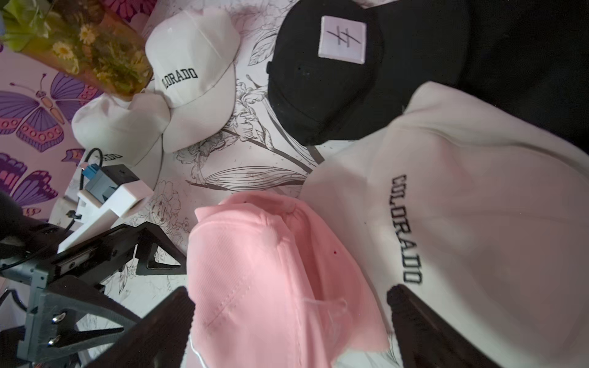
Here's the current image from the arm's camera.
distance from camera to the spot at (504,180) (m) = 0.129
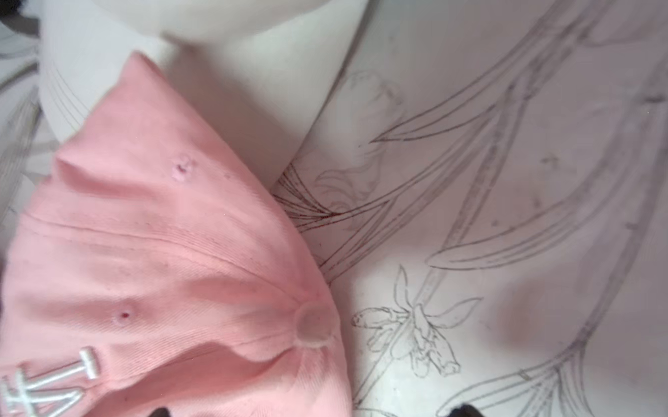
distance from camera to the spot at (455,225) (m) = 0.117
